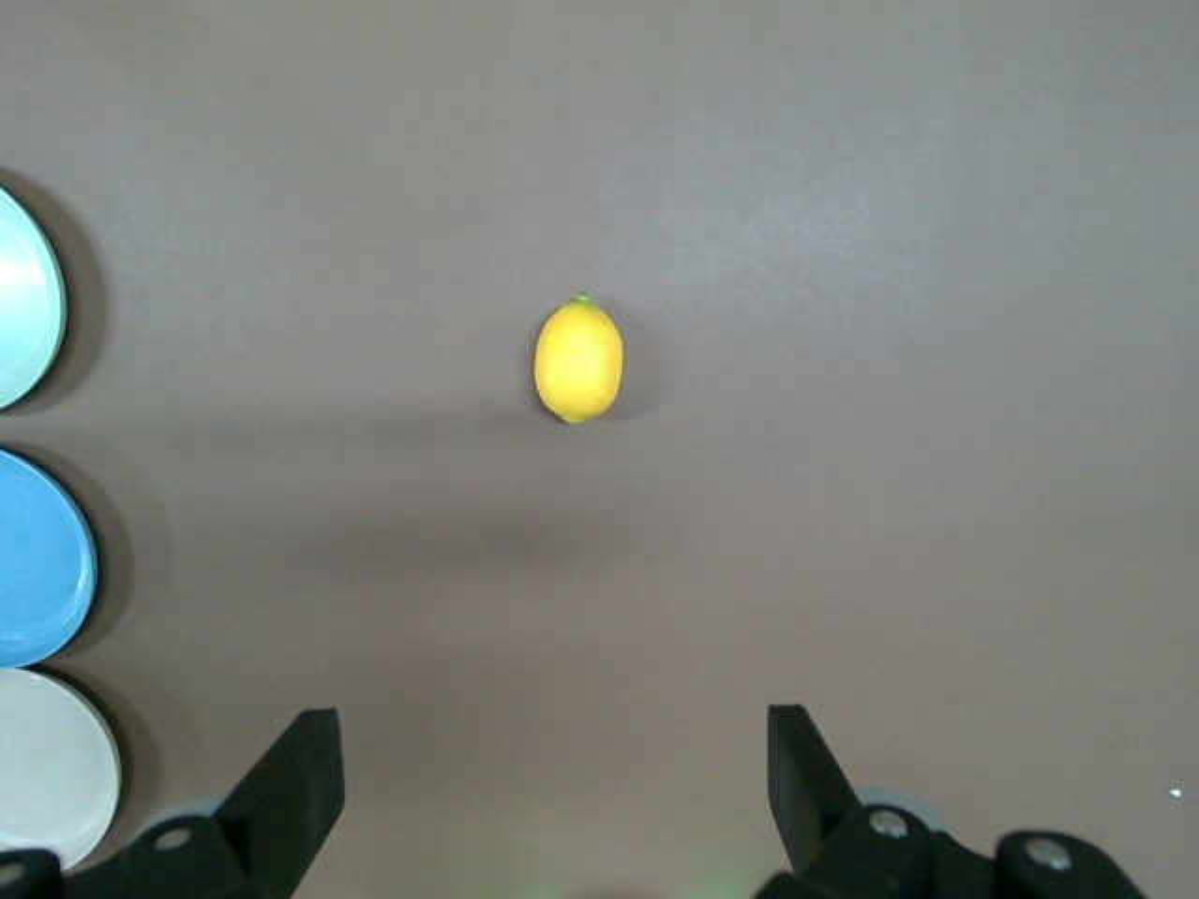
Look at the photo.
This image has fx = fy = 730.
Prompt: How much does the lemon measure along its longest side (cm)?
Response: About 9.3 cm.

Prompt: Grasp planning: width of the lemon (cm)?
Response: 6.5 cm

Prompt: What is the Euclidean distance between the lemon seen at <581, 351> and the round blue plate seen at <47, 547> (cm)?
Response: About 47.2 cm, straight-line.

